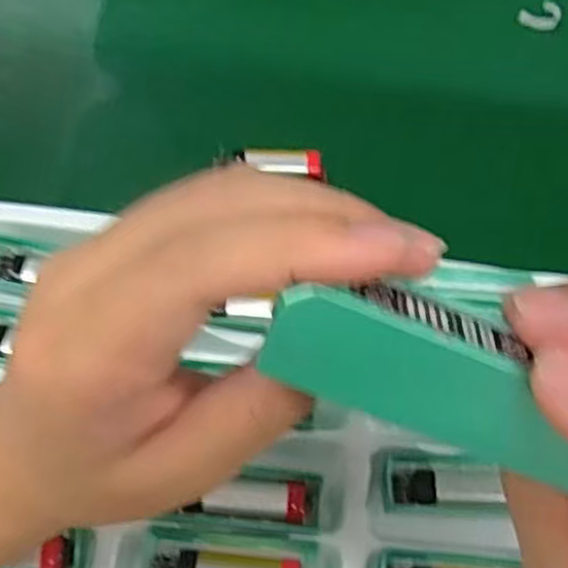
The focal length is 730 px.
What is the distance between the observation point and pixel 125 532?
1.083ft

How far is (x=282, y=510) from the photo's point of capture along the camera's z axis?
33.6cm

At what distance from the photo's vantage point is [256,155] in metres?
0.47

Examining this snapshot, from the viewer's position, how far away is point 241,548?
0.33 metres

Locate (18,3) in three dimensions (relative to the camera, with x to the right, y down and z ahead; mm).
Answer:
(-195, -206, 545)

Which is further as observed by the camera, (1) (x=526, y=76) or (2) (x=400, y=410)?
(1) (x=526, y=76)

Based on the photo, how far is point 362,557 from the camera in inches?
12.84

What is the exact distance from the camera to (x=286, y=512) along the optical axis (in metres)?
0.34

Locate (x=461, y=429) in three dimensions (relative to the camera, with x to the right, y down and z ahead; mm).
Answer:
(39, 32, 162)

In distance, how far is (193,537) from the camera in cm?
33.0

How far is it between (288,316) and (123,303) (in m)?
0.04

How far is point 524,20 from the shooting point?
547 millimetres

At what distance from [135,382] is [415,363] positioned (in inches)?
2.44

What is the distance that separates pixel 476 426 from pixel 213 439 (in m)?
0.06

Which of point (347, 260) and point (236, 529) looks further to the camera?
point (236, 529)

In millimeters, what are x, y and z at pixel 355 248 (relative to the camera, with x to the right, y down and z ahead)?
(14, -7, 145)

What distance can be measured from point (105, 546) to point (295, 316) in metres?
0.22

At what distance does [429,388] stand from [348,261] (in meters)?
0.04

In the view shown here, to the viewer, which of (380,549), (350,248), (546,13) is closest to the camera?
(350,248)

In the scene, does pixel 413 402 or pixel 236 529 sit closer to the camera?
pixel 413 402

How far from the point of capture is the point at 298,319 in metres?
0.15

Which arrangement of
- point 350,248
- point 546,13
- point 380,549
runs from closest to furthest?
point 350,248, point 380,549, point 546,13

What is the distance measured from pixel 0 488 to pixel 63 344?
0.245ft
